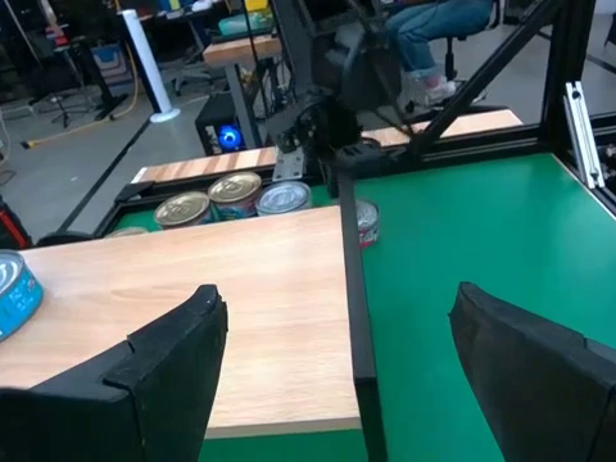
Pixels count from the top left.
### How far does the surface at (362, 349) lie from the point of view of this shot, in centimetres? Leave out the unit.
18.6

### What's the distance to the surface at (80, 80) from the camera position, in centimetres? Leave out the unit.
398.8

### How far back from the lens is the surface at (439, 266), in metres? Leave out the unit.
0.493

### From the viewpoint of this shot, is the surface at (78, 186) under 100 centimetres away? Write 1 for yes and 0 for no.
0

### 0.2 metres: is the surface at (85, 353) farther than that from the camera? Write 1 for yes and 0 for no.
1

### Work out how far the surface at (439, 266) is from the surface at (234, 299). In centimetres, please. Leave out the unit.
29.1

